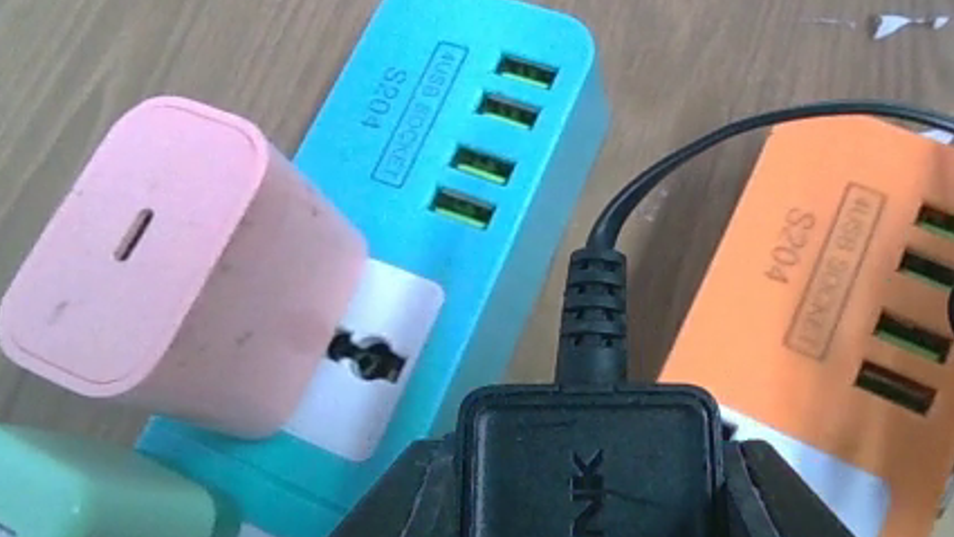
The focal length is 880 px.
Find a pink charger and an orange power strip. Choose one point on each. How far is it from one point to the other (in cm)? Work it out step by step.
Pink charger: pixel (185, 288), depth ≈ 11.8 cm
Orange power strip: pixel (827, 356), depth ≈ 14.8 cm
Offset across the image ≈ 9.6 cm
Depth offset = 14.8 - 11.8 = 3.0 cm
Straight-line distance = √(offset across the image² + depth offset²) = √(9.6² + 3.0²) = 10.1 cm
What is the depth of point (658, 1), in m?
0.216
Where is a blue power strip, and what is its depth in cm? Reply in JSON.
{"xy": [459, 131], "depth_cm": 17.2}
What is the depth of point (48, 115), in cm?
21.9
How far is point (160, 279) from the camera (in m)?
0.119
